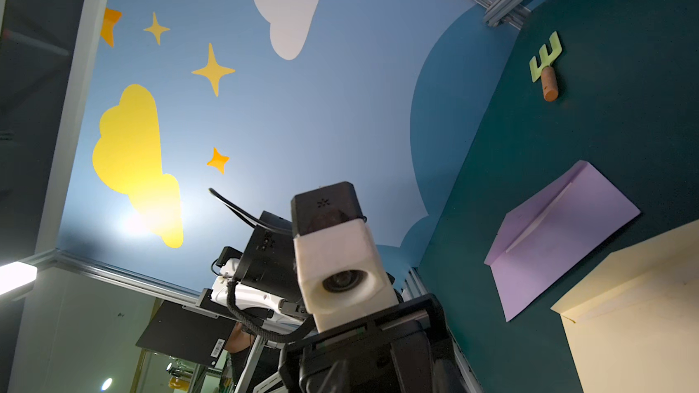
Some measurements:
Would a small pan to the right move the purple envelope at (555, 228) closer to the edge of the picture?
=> no
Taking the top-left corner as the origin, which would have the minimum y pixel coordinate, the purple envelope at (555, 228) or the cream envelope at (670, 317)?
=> the purple envelope
